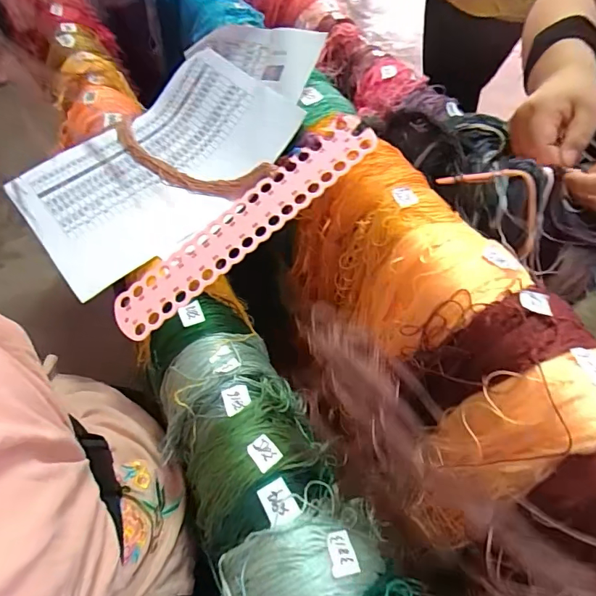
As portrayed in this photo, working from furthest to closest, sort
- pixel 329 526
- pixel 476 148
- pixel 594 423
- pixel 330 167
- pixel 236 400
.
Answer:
pixel 476 148
pixel 330 167
pixel 236 400
pixel 329 526
pixel 594 423

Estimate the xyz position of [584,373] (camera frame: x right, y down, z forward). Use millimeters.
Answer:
(174, 46, 262)

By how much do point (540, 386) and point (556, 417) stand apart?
0.76 inches

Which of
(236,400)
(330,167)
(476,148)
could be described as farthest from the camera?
(476,148)

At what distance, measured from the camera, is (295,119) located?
449 millimetres

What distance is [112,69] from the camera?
26.18 inches

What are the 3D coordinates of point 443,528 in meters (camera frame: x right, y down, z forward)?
(0.124, 0.197, 0.369)

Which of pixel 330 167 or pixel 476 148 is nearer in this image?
pixel 330 167

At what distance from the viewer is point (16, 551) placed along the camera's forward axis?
0.203 m

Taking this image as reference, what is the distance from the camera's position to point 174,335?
37.7 cm

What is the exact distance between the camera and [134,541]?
361 mm

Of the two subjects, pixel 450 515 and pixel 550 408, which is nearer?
pixel 550 408

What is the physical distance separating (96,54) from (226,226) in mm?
449

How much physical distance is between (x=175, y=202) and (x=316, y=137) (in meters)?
0.165

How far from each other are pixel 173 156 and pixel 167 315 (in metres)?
0.215

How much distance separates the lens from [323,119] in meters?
0.435

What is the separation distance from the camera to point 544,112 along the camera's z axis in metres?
0.427

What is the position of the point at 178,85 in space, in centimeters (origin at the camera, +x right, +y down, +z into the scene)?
(-14.8, -26.2, 53.2)

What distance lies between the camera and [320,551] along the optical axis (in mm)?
272

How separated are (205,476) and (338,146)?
312 millimetres

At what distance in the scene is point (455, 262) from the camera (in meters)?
0.322

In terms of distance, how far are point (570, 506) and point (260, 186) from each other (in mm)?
347

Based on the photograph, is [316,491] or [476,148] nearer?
[316,491]
